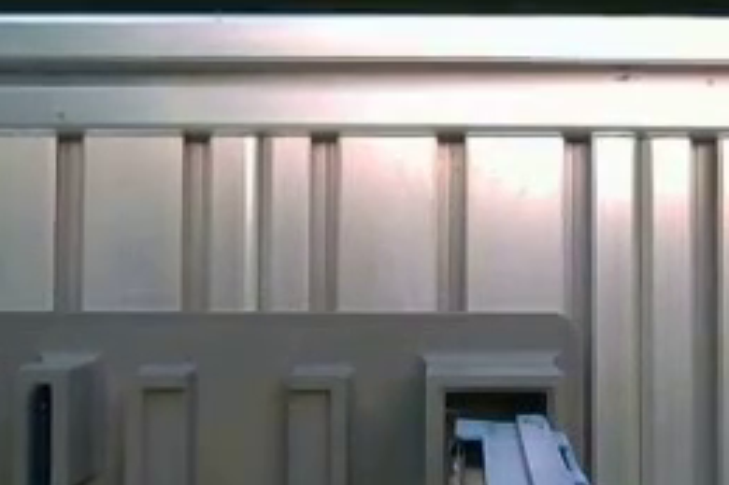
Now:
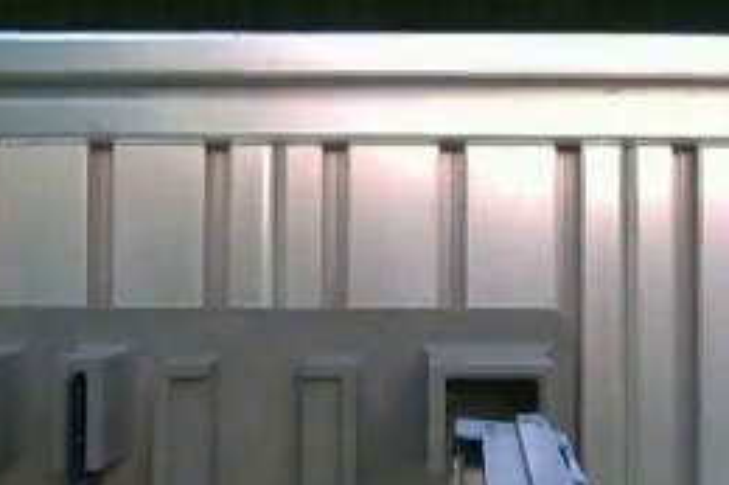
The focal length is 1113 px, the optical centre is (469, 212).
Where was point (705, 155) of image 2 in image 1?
[725, 147]
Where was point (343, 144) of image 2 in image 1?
[333, 135]
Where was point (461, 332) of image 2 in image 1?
[461, 339]
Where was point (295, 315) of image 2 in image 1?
[281, 320]
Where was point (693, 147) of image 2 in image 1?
[713, 138]
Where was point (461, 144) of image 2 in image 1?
[461, 135]
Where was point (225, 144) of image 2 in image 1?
[205, 135]
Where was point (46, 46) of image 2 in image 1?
[10, 29]
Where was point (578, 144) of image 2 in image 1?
[588, 135]
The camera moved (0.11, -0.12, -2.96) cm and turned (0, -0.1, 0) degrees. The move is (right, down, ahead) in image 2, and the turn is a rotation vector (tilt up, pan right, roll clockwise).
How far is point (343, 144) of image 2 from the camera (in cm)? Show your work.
Same point in image 1: (333, 135)
Lens distortion: small
Without the rotation = (333, 135) rotated by (0, 0.1, 0) degrees = (335, 135)
Parallax in y = 135 - 144 = -9 px, too small to triangulate
Depth by eye ≈ 37.9 cm
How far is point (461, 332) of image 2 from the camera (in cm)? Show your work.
Same point in image 1: (461, 339)
Lens distortion: small
Without the rotation = (461, 339) rotated by (0, 0.1, 0) degrees = (463, 339)
Parallax in y = 339 - 332 = 7 px, too small to triangulate
Depth by eye ≈ 36.8 cm
